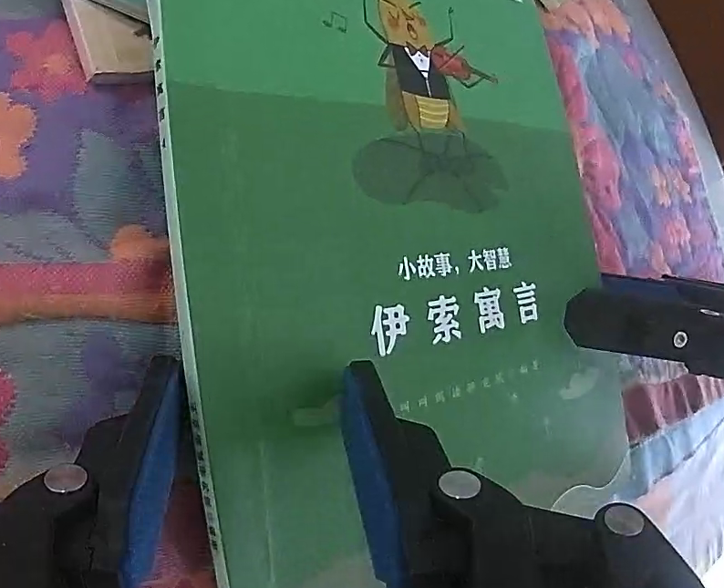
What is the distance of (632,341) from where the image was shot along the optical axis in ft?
0.562

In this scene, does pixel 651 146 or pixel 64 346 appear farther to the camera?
pixel 651 146

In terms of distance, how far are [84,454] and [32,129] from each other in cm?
7.7

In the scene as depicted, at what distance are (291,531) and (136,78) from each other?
0.384ft

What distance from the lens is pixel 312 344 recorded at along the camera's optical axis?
126 mm

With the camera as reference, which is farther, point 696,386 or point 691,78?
point 691,78

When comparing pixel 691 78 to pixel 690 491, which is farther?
pixel 691 78

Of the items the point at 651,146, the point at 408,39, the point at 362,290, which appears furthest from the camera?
the point at 651,146

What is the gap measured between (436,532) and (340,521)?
51 mm

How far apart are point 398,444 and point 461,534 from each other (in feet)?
0.072

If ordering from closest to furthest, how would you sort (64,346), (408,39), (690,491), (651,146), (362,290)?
(64,346)
(362,290)
(408,39)
(690,491)
(651,146)

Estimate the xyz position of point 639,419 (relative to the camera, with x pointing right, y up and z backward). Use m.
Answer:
(0.125, -0.057, -0.223)

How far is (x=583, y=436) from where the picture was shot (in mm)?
183

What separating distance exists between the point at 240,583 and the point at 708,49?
0.663 meters

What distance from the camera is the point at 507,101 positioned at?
0.605ft

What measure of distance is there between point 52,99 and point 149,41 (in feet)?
0.105

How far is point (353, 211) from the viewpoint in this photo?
13.8 cm

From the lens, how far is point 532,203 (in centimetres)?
18.2

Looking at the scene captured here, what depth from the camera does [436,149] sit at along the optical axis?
0.159 metres

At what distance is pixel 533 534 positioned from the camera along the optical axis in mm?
80

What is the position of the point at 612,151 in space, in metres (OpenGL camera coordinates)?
(0.141, 0.073, -0.281)

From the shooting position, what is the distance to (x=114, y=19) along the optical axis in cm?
12.5

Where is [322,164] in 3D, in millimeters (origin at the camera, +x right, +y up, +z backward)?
(-9, 32, -135)
